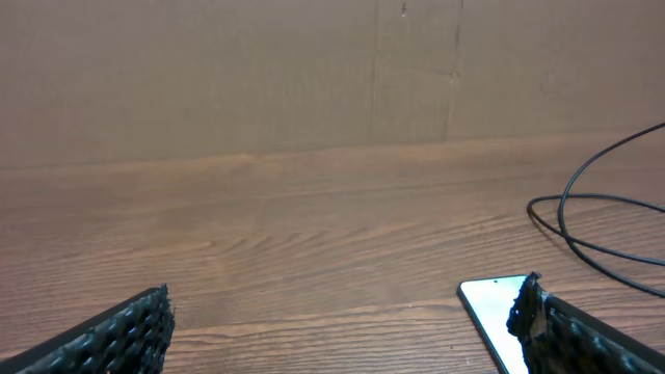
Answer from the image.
Question: What's the distance from my viewpoint to pixel <403, 68>?
(A) 57.9 cm (B) 37.3 cm (C) 24.0 cm (D) 89.8 cm
Answer: A

Question: Quick one: depth of pixel <589, 27>?
(A) 40.7 cm (B) 28.2 cm (C) 58.9 cm (D) 85.3 cm
Answer: C

Question: Give an estimate of the distance between pixel <24, 41> and pixel <403, 68>.
(A) 58.1 cm (B) 36.0 cm
Answer: A

Question: Figure out whether pixel <193, 259> or pixel <24, 41> is nearer the camera.
(A) pixel <193, 259> (B) pixel <24, 41>
Answer: A

Question: Could you check which is nearer to the camera, pixel <430, 123> or pixel <371, 172>?
(A) pixel <371, 172> (B) pixel <430, 123>
Answer: A

